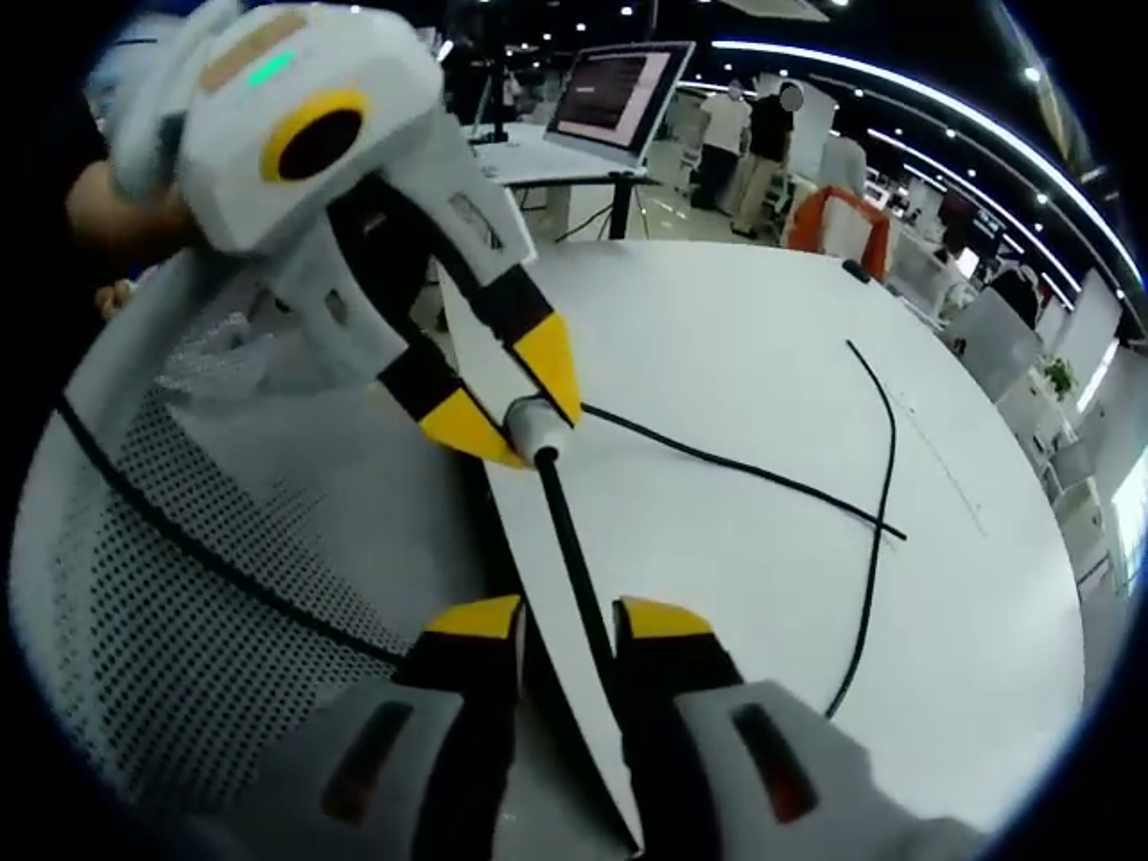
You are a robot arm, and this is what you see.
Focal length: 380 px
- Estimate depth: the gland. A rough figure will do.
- 5 inches
